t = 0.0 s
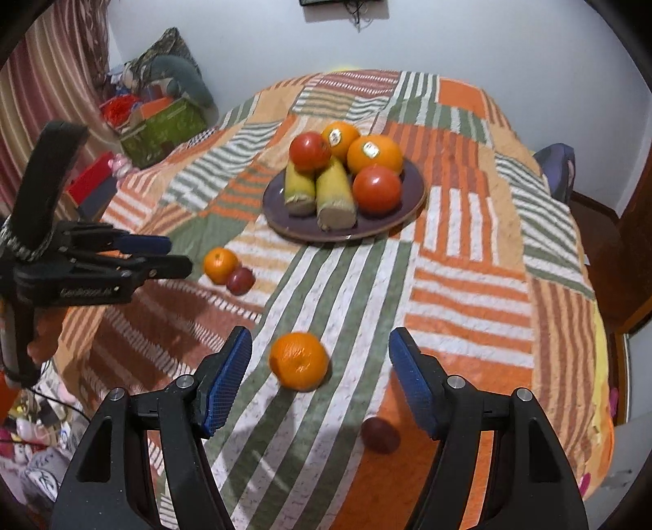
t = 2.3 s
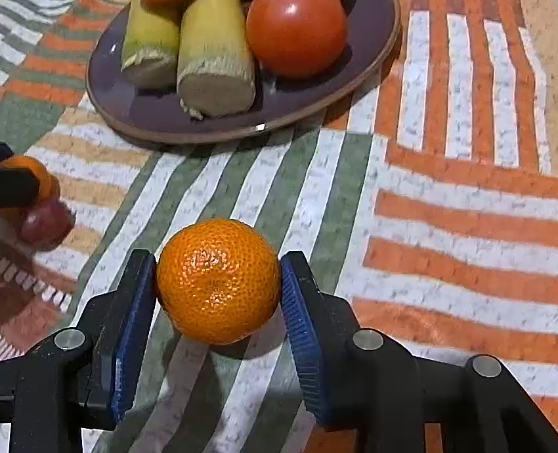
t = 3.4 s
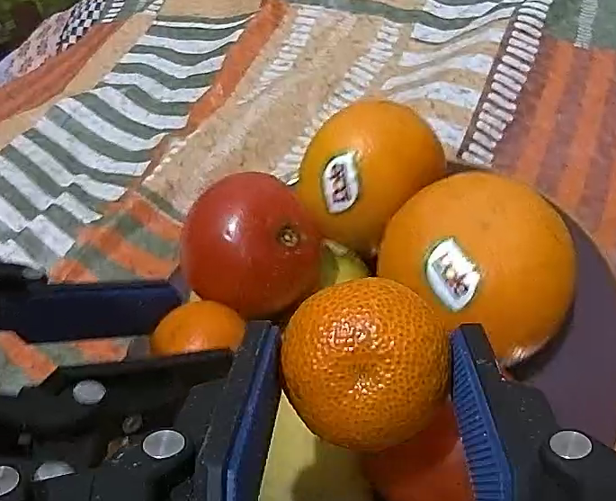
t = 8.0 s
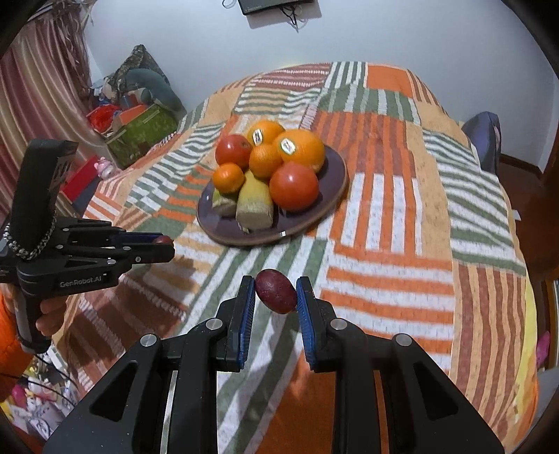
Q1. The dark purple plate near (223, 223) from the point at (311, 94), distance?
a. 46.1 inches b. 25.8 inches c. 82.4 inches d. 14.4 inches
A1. d. 14.4 inches

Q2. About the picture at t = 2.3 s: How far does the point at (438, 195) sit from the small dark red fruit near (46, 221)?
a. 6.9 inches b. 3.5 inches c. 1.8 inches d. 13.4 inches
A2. a. 6.9 inches

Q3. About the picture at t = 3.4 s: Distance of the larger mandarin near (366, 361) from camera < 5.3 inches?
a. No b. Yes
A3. b. Yes

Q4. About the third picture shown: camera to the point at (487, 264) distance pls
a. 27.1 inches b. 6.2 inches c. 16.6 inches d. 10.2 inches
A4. b. 6.2 inches

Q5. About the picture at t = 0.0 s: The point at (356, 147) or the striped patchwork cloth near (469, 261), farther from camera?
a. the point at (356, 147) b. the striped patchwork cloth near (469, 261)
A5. a. the point at (356, 147)

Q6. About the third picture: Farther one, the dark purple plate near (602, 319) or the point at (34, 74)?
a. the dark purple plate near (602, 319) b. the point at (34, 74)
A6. b. the point at (34, 74)

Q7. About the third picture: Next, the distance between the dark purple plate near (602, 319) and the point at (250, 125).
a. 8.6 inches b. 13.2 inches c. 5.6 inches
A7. a. 8.6 inches

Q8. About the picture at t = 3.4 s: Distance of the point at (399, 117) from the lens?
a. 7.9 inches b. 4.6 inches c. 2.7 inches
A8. a. 7.9 inches

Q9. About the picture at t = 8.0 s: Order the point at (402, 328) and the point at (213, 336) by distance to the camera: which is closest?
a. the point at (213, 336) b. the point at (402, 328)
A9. a. the point at (213, 336)

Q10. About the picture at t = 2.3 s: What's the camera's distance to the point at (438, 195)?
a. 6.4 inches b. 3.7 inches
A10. a. 6.4 inches

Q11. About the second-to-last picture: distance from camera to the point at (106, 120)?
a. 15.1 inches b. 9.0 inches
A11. a. 15.1 inches

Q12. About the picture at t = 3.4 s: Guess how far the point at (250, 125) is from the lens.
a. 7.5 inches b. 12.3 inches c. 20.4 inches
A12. b. 12.3 inches

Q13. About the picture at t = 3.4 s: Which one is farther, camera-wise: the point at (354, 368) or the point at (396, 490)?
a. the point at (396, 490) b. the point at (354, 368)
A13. a. the point at (396, 490)

